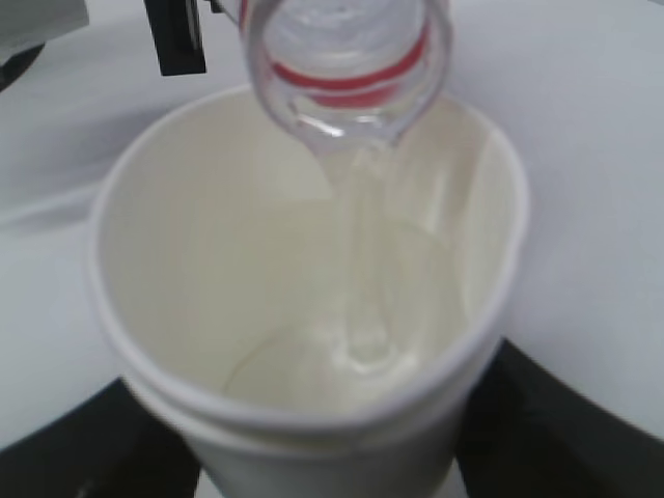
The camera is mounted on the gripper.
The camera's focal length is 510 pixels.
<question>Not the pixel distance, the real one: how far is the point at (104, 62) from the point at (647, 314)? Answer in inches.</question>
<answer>About 13.6 inches.</answer>
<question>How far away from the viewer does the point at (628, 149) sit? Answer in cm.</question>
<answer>About 24.5 centimetres.</answer>
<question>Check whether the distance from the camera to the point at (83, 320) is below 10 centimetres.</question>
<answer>Nope.</answer>
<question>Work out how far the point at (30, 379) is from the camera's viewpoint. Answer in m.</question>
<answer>About 0.178 metres.</answer>
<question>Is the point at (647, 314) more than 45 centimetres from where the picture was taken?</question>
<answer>Nope.</answer>
